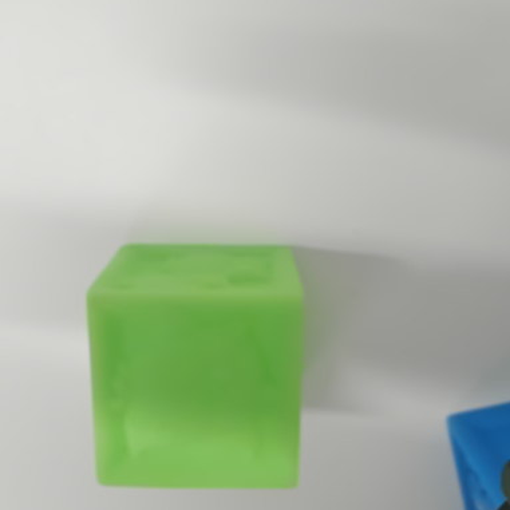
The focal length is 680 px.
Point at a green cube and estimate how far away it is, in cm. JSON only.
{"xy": [197, 325], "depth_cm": 16.5}
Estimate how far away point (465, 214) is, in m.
0.211
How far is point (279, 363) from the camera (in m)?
0.167
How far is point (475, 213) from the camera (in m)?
0.211
